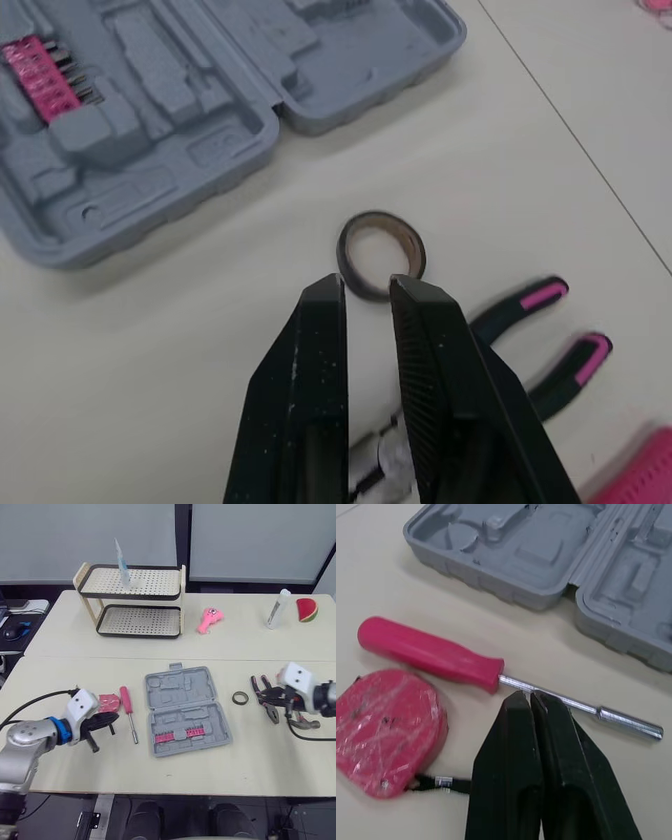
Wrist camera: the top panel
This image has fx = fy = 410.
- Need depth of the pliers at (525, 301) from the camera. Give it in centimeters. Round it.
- 18 cm.
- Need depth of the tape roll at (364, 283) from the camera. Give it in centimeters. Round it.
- 18 cm.
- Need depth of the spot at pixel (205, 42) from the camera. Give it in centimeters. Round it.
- 19 cm.
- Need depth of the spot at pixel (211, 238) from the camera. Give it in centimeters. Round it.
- 18 cm.
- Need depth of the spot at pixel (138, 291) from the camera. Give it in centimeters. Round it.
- 17 cm.
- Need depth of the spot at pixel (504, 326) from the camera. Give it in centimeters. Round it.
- 18 cm.
